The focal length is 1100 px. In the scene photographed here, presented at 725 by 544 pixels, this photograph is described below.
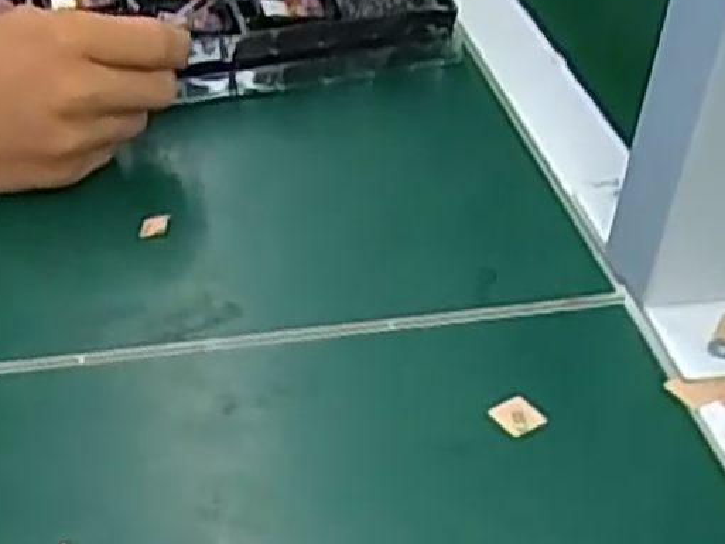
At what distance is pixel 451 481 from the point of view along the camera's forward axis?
39.4 cm

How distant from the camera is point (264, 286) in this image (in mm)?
468

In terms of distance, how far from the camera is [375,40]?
600mm

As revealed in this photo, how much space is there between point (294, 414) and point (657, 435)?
12.9cm

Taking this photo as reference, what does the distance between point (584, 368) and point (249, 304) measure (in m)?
0.134

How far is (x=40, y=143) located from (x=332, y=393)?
0.187 m

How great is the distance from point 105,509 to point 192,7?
12.89 inches

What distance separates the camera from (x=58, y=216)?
50.8 cm

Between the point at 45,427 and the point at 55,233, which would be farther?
the point at 55,233

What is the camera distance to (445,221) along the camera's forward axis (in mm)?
522

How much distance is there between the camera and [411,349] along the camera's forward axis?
0.447 metres

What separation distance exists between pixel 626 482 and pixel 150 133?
11.64 inches

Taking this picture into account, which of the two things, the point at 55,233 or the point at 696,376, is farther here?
the point at 55,233

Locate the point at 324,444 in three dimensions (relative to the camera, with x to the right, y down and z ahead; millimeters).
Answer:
(-14, 63, 401)

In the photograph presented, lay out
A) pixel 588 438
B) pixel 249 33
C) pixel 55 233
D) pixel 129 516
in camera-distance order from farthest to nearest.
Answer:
pixel 249 33 → pixel 55 233 → pixel 588 438 → pixel 129 516

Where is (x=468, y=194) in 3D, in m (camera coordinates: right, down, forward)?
(0.048, -0.036, 0.537)

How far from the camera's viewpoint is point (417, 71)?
616 millimetres

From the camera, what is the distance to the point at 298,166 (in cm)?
56.2

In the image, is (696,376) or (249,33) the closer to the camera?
(696,376)

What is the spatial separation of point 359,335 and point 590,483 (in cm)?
10.8

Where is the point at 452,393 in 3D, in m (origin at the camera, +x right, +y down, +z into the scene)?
(0.033, 0.046, 0.425)

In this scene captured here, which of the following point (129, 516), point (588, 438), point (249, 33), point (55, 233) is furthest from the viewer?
point (249, 33)

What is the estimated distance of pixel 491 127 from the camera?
0.577 m
